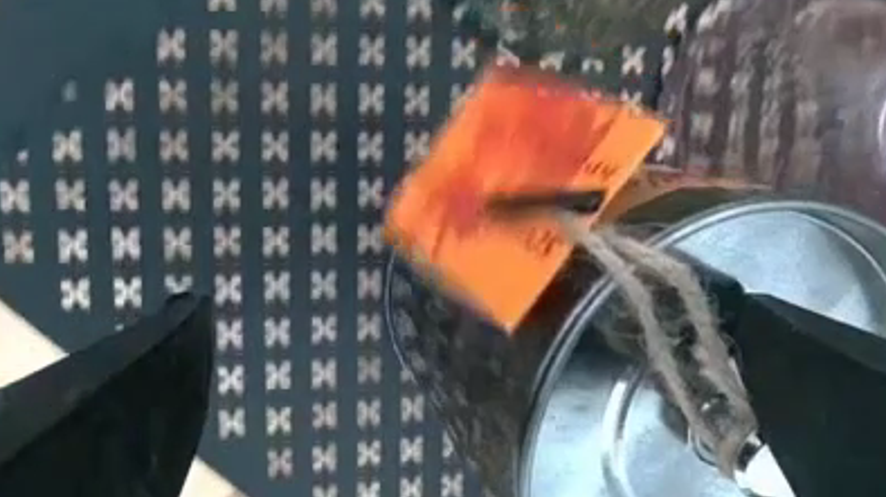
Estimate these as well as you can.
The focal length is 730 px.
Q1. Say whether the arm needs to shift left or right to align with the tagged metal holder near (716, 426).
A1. Right

